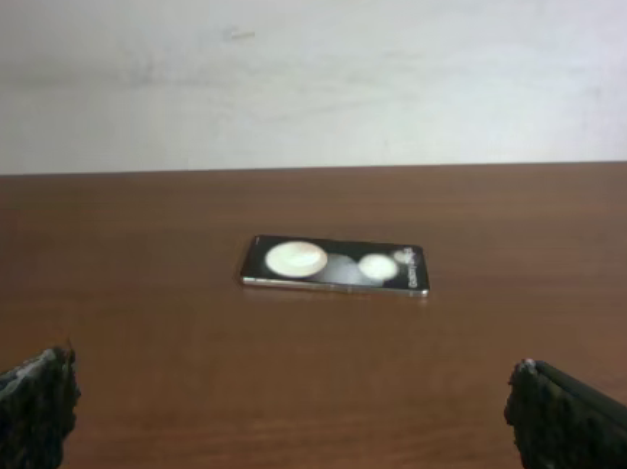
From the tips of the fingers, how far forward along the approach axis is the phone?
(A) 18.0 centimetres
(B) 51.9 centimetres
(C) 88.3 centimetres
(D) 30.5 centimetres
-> D
